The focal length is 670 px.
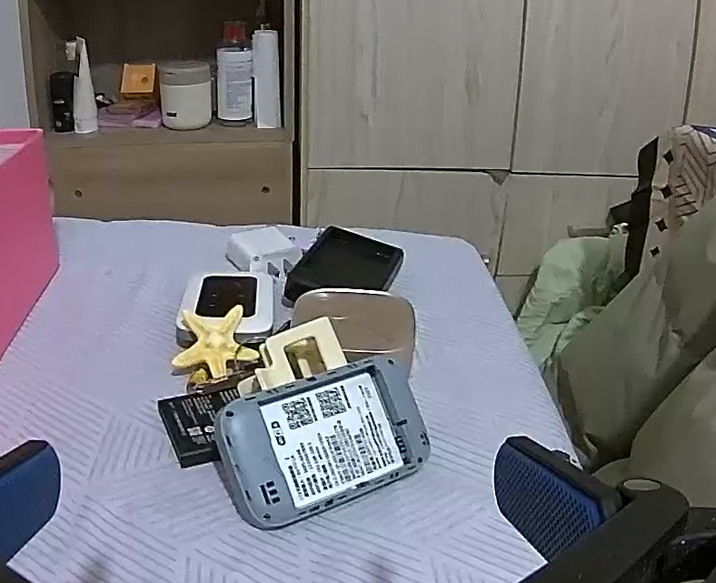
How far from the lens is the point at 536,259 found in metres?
1.360

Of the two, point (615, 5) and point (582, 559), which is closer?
point (582, 559)

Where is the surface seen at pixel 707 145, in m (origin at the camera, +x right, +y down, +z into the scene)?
(0.458, -0.186, 0.783)

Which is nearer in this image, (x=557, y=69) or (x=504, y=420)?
(x=504, y=420)

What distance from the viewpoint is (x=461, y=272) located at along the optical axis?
0.532 metres

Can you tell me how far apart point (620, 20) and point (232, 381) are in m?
1.120

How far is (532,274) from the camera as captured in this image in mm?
1371

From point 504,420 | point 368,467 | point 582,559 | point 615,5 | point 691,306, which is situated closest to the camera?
point 582,559

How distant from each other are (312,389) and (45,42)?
1.171 metres

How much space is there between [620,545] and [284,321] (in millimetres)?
371

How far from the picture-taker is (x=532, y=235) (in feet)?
4.374

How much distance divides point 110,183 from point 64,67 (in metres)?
0.293

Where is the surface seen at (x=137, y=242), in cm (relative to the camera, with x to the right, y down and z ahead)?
(-18.2, -4.1, 54.2)

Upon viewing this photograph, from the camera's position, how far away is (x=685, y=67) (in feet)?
3.950

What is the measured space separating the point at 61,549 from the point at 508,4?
113.3cm

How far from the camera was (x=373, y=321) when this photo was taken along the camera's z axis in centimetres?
40.1

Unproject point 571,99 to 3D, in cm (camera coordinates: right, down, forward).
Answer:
(41.1, -36.0, 121.2)

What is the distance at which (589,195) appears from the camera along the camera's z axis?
1308 millimetres

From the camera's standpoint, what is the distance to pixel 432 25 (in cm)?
112.1

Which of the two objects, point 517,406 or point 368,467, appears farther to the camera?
point 517,406

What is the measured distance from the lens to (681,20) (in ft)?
3.797

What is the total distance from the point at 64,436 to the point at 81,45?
1.060 metres

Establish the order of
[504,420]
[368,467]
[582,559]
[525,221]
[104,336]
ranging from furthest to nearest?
1. [525,221]
2. [104,336]
3. [504,420]
4. [368,467]
5. [582,559]
